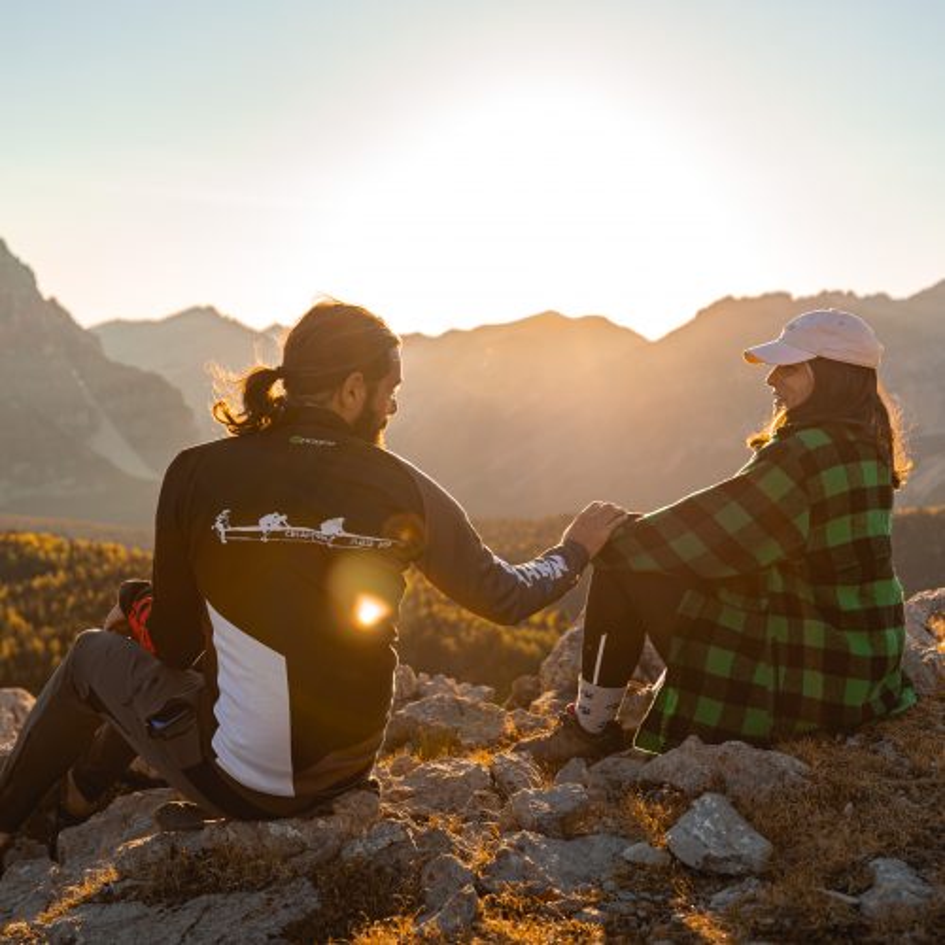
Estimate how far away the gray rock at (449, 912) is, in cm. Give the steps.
Edges: (422, 936), (476, 892)
Physical size ≈ 23.9 cm
Size in pixels = √((476 − 422)² + (936 − 892)²) = 70 px
Focal length ≈ 870 px
Depth = focal length × physical size ÷ size in pixels = 870 × 23.9 ÷ 70 = 297.0 cm
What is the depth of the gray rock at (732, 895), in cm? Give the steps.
Edges: (708, 907), (762, 884)
Physical size ≈ 20.6 cm
Size in pixels = √((762 − 708)² + (907 − 884)²) = 59 px
Depth = focal length × physical size ÷ size in pixels = 870 × 20.6 ÷ 59 = 303.8 cm
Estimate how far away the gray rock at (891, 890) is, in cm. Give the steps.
Edges: (860, 895), (932, 894)
Physical size ≈ 23.4 cm
Size in pixels = √((932 − 860)² + (895 − 894)²) = 72 px
Depth = focal length × physical size ÷ size in pixels = 870 × 23.4 ÷ 72 = 282.8 cm
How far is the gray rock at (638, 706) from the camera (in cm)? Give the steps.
Edges: (645, 684), (626, 731)
Physical size ≈ 32.3 cm
Size in pixels = √((645 − 626)² + (731 − 684)²) = 51 px
Depth = focal length × physical size ÷ size in pixels = 870 × 32.3 ÷ 51 = 551.0 cm
